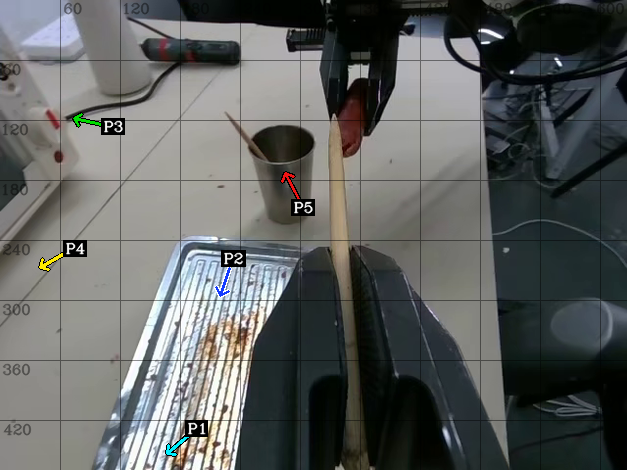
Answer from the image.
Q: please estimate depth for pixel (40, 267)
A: roughly 35.8 cm
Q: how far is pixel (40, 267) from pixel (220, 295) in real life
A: roughly 18.5 cm
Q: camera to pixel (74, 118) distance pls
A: roughly 53.5 cm
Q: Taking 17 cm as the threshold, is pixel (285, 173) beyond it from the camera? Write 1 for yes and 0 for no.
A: 1
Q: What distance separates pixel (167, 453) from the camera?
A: roughly 24.2 cm
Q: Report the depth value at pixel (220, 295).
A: roughly 32.2 cm
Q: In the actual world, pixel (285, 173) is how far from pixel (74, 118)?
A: roughly 38.5 cm
